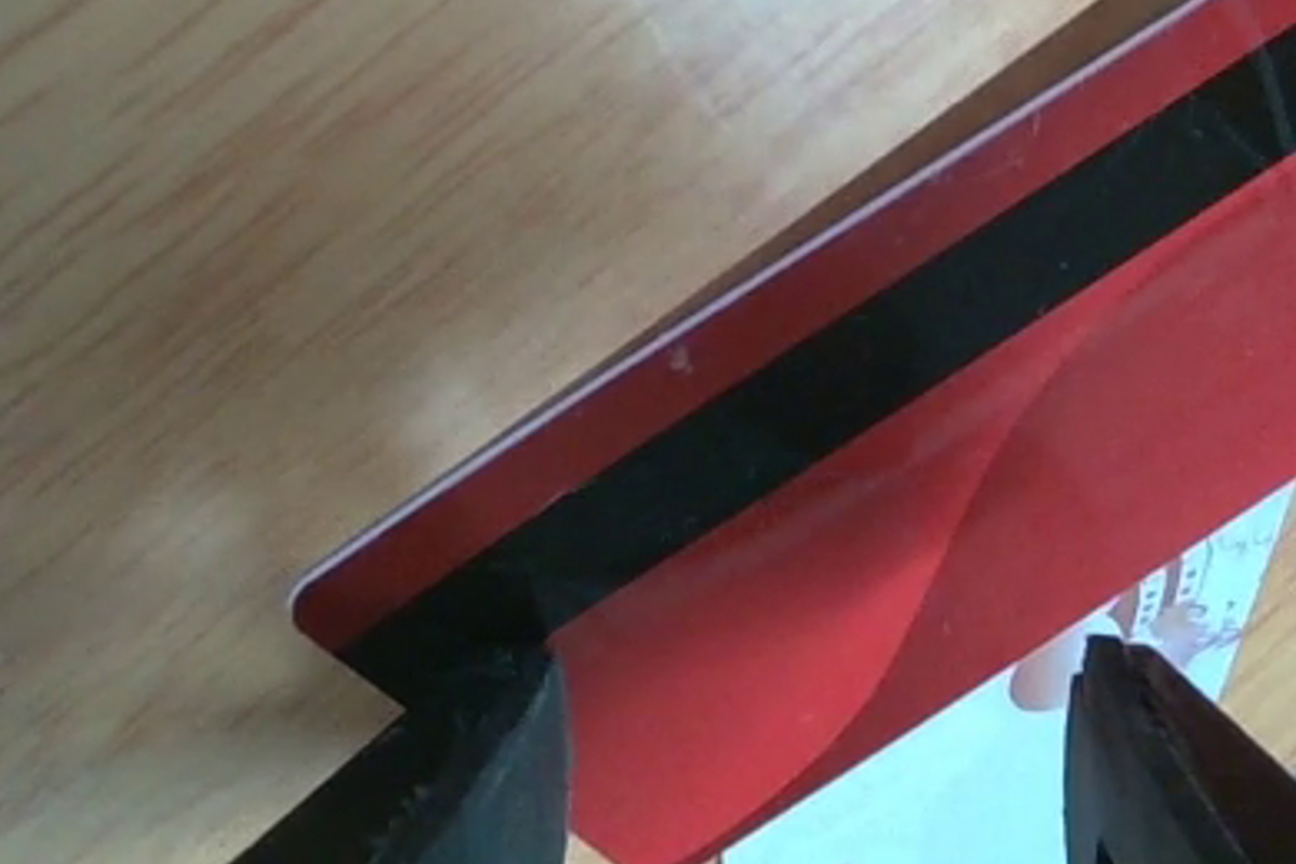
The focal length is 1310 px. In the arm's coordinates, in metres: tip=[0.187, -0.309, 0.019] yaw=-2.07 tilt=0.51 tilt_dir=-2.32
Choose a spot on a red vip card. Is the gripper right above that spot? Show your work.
Red vip card: pixel (985, 403)
Spot straight below the gripper: (757, 622)
Gap right in the image ≈ 0.019 m
Gap up in the image ≈ 0.016 m
Image right, in the arm's axes = (cos(yaw), sin(yaw)) = (cos(-2.07), sin(-2.07)) = (-0.479, -0.878)
Image up, in the arm's axes = (-sin(yaw), cos(yaw)) = (0.878, -0.479)
Move = gap right * image right + gap up * image up = 0.019 * (-0.479, -0.878) + 0.016 * (0.878, -0.479) = (0.005, -0.024) m
Target = tip + move = (0.187, -0.309) + (0.005, -0.024) = (0.192, -0.333) m
Distance to move = sqrt(0.005^2 + (-0.024)^2) = 0.025 m
Lined up (within 0.02 m)? 0.025 >= 0.02, so no
